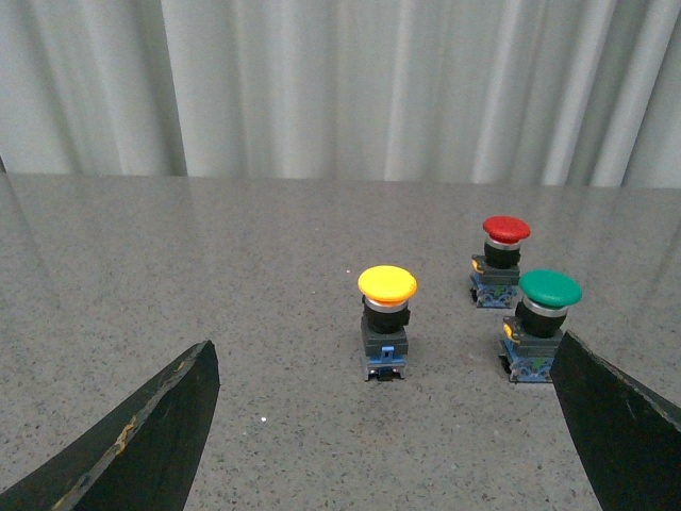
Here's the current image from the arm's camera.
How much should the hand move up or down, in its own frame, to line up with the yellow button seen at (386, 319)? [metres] 0.104 m down
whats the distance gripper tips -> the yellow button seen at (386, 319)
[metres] 0.181 m
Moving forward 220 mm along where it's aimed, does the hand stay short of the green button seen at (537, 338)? No
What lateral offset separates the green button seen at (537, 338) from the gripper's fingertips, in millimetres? 126 mm to the right
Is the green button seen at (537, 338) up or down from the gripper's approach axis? Down
